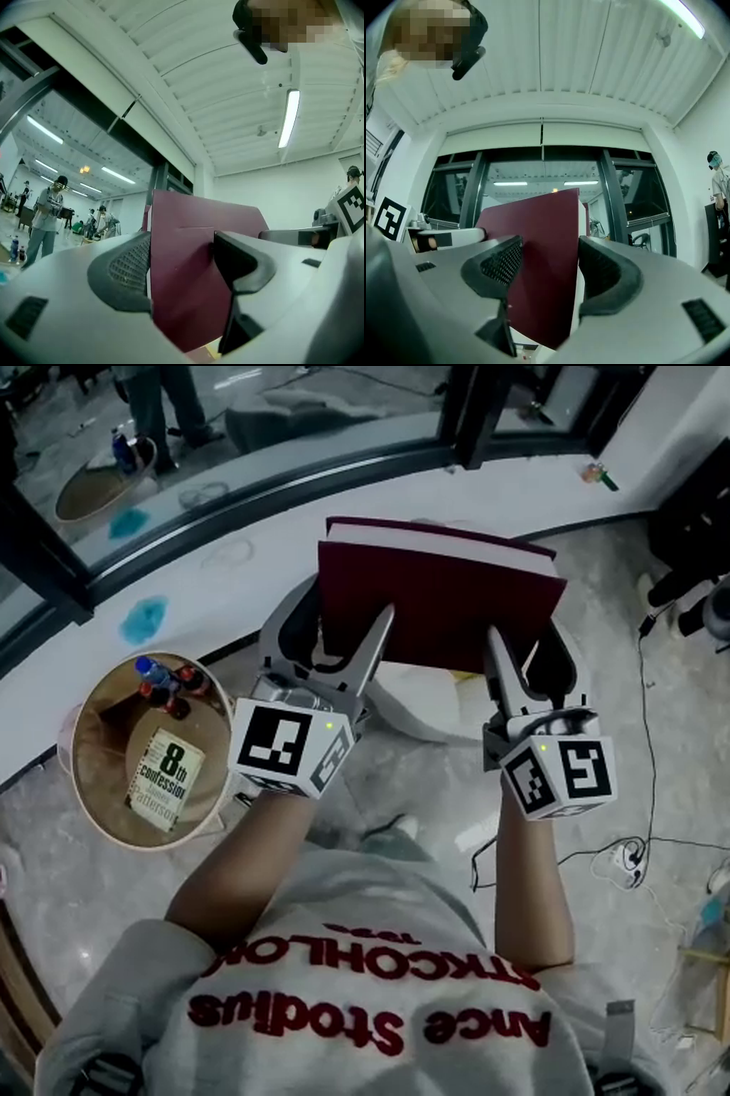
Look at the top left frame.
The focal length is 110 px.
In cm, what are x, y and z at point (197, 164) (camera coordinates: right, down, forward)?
(36.1, -41.3, 249.2)

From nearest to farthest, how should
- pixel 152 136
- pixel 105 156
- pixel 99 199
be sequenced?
pixel 152 136
pixel 105 156
pixel 99 199

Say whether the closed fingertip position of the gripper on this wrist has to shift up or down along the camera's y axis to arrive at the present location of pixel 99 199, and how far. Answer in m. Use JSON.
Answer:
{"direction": "down", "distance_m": 0.957}

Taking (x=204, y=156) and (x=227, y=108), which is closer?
(x=227, y=108)

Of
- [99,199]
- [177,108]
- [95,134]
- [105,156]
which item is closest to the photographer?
[177,108]

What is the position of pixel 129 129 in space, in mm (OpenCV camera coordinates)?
(-760, -744, 1354)

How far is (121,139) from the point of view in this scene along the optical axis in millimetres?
1248

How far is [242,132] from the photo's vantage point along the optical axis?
190.8 cm

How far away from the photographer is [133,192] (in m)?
5.217

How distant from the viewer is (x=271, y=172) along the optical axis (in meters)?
2.474

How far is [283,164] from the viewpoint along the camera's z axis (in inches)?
93.14

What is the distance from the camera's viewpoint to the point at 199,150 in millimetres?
2202

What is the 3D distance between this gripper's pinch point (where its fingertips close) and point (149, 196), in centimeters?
142.4

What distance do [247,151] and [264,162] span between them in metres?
0.731

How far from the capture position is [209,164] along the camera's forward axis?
2.776 metres

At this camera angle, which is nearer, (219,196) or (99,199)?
(219,196)

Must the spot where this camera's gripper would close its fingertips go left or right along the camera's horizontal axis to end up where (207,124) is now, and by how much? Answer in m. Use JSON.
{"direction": "right", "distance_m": 0.482}

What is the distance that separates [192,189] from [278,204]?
7.408 ft

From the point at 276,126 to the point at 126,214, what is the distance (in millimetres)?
6412

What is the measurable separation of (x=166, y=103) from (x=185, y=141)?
0.756 meters

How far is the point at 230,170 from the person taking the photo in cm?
300.4

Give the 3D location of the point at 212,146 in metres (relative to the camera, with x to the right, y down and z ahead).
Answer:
(0.709, -0.830, 2.392)

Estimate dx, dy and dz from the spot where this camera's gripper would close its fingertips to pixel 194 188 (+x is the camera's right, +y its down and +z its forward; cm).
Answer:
(25.3, 9.4, 215.1)

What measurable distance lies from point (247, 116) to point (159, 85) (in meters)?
1.570

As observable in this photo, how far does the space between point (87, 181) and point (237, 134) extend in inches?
246.69

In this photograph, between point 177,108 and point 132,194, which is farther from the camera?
point 132,194

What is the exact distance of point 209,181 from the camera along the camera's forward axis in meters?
2.691
